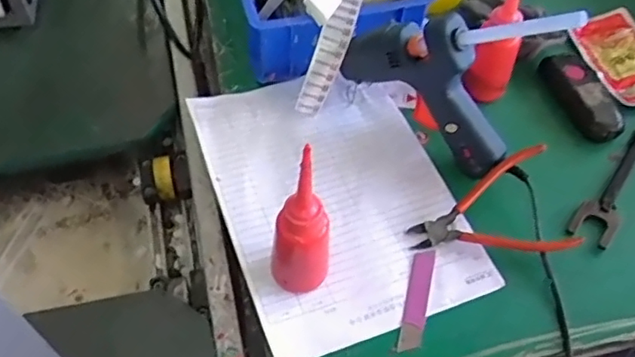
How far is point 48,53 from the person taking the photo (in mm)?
696

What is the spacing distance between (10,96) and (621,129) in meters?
0.660

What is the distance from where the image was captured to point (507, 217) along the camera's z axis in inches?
22.66

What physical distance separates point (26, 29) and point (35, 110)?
11.0 centimetres

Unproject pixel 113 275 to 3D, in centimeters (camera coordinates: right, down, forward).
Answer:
(-21.3, 10.1, 62.2)

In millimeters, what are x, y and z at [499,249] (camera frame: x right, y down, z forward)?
(162, 63, 525)

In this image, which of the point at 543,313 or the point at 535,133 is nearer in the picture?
the point at 543,313

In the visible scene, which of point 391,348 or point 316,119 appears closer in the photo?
point 391,348

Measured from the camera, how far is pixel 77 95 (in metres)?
0.666

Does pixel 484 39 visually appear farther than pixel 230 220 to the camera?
No

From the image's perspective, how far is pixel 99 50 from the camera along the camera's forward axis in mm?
688

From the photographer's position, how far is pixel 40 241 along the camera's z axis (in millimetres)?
636

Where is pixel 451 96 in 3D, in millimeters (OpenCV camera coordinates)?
(121, -74, 539)

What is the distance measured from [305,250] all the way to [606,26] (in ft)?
1.610

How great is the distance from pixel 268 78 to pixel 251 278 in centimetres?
23.8

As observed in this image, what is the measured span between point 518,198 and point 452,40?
0.544ft

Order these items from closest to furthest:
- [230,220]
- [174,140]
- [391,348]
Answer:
[391,348], [230,220], [174,140]

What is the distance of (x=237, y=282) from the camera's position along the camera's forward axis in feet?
1.711

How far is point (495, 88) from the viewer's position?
622 mm

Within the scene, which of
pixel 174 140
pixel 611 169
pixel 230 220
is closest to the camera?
pixel 230 220

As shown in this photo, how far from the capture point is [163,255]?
59.7cm

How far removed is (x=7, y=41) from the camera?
70.6 cm

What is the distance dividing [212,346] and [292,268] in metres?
0.096
